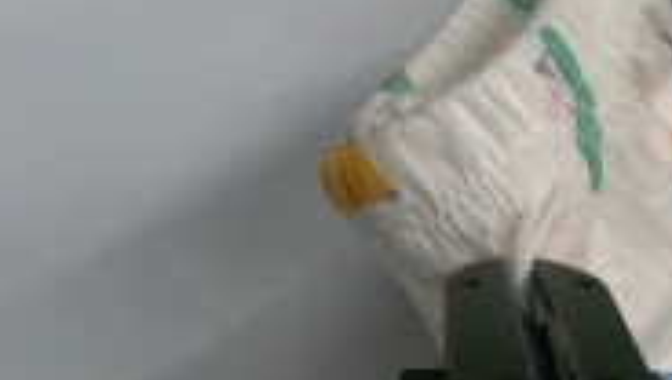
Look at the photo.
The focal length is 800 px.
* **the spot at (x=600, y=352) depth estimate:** 78 millimetres
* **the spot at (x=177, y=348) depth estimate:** 156 millimetres
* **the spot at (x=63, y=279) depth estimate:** 160 millimetres
